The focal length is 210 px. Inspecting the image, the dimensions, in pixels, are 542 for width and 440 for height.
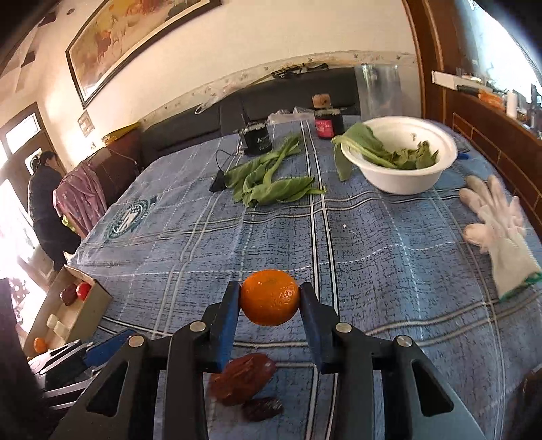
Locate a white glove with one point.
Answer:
(498, 230)

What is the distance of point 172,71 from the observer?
3.679ft

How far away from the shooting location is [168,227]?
295 millimetres

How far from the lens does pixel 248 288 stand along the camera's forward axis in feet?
0.373

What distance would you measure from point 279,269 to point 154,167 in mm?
569

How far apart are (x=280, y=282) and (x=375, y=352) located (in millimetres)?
65

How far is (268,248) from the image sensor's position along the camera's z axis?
0.675 feet

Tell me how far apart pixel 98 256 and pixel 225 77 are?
55.10 inches

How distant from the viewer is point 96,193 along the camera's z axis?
1076 millimetres

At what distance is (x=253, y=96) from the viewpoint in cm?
102.7

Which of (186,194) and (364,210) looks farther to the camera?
(186,194)

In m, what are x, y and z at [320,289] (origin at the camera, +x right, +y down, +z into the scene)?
(0.043, 0.045, 0.159)

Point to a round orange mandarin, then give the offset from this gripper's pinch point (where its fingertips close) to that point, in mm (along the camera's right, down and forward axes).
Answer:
(270, 297), offset (0, -2, -21)

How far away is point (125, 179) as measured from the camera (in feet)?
4.458

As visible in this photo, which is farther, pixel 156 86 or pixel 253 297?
pixel 156 86

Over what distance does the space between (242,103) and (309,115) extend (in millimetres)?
508

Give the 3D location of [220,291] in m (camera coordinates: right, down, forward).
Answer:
(-0.045, 0.054, 0.186)

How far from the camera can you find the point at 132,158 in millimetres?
1411

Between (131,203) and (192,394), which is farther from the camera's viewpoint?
(131,203)
